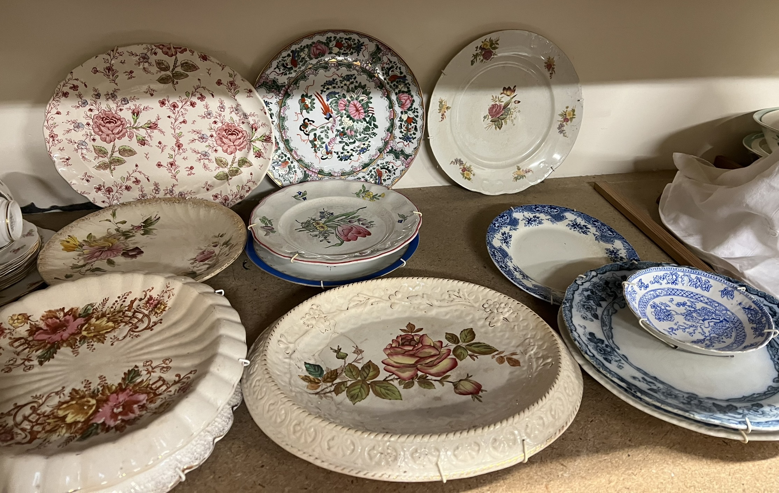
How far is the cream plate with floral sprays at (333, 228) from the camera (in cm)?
88.5
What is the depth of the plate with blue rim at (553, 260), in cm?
91.8
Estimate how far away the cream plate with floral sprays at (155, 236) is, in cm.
81.9
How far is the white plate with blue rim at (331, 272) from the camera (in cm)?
80.2
